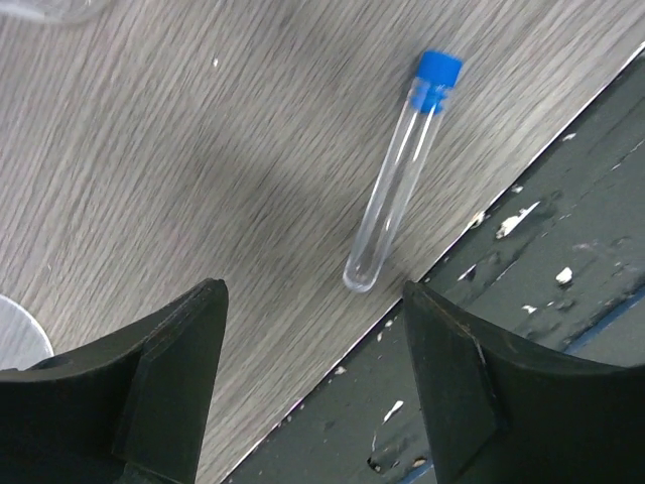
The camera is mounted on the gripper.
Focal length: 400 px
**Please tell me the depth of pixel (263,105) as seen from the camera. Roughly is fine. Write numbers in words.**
fourteen centimetres

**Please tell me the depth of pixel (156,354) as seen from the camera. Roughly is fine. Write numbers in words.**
nine centimetres

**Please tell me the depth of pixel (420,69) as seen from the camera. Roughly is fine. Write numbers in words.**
twelve centimetres

